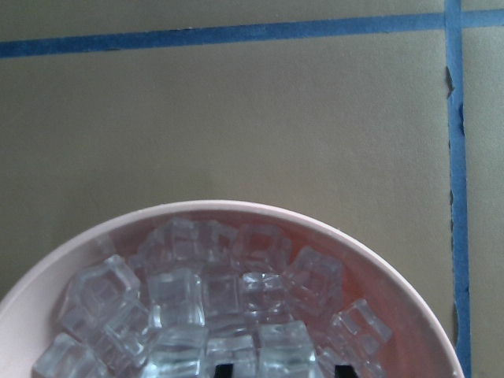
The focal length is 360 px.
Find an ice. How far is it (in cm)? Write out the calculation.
Pixel: (176, 290)
Edges: (173, 270), (178, 323)
Size in the image = √((178 - 173)² + (323 - 270)²) = 53 px
True size ≈ 2.5 cm
Depth = focal length · true size / size in the image = 360 · 2.5 / 53 = 17.0 cm
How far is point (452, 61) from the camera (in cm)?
22.9
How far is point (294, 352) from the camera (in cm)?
16.2
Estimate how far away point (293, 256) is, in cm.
18.7
